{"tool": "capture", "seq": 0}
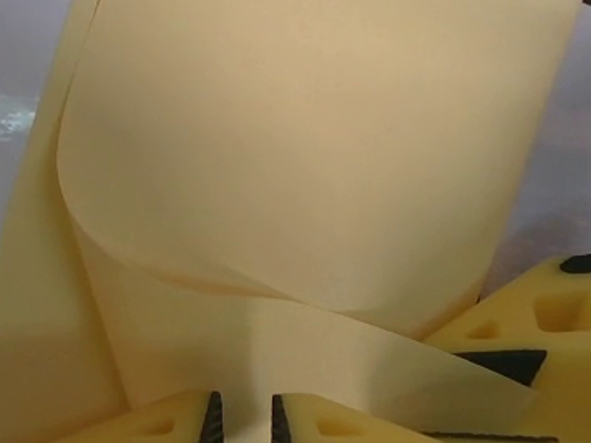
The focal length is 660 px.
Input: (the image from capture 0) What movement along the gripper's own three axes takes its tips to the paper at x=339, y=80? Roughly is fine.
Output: right by 1cm; up by 4cm; forward by 3cm
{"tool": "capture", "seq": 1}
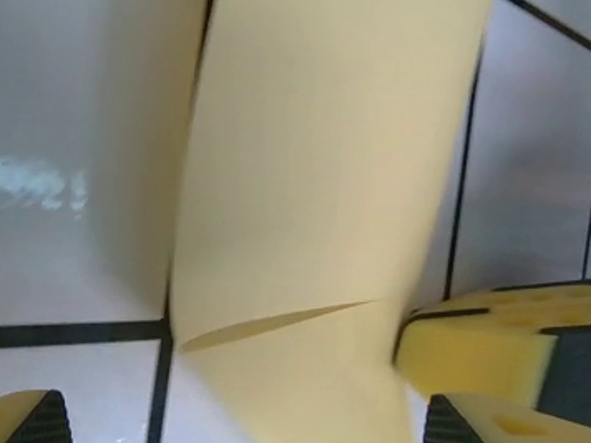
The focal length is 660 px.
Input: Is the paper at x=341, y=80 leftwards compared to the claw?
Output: no
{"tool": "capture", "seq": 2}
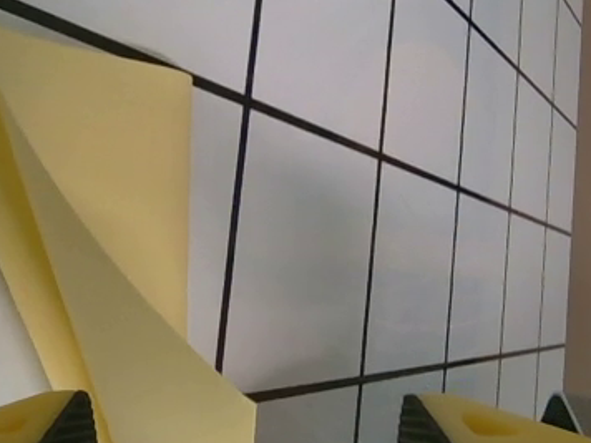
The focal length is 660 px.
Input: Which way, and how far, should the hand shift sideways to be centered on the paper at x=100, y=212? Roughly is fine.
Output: left by 4cm
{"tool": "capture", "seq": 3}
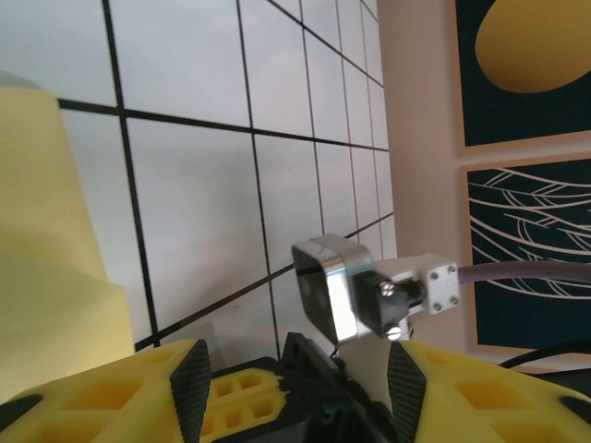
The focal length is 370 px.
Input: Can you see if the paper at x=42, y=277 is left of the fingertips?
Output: yes
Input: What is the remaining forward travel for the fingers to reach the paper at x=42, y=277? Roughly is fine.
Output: 3cm
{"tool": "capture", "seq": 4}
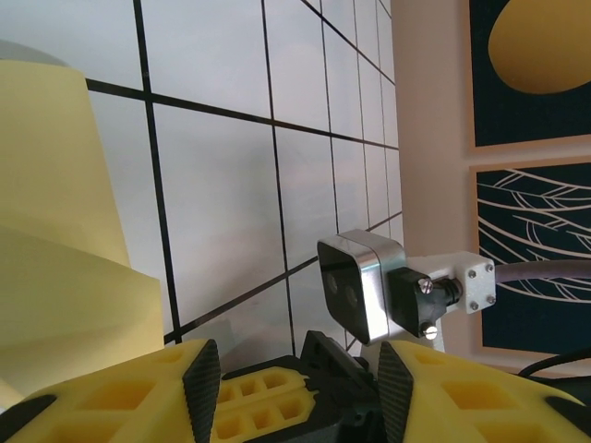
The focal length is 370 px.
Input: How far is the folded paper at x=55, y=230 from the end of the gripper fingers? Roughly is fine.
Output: 9cm
